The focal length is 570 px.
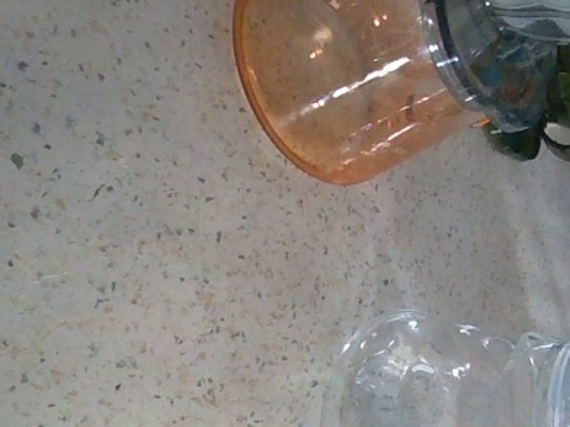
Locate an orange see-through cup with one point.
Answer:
(339,70)

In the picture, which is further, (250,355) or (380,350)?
(380,350)

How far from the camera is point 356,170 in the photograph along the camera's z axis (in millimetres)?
234

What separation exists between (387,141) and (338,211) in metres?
0.058

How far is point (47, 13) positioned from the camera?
18.5 centimetres

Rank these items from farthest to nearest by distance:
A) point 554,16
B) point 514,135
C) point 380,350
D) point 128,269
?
point 514,135 → point 380,350 → point 128,269 → point 554,16

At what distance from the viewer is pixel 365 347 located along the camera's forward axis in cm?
25.8

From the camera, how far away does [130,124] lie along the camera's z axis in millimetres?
198

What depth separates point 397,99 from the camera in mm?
199

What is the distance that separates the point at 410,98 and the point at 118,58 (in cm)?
10.0

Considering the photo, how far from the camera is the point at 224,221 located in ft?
0.719

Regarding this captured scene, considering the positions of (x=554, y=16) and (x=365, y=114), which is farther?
(x=365, y=114)

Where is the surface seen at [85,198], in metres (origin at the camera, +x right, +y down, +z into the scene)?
(-0.062, -0.004, 0.183)

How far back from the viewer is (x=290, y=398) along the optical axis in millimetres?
228

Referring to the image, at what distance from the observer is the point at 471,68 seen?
0.576 ft

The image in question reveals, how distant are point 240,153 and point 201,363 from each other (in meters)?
0.083

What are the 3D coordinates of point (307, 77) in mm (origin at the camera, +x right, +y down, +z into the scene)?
(9, -49, 211)

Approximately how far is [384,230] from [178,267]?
12.4 centimetres
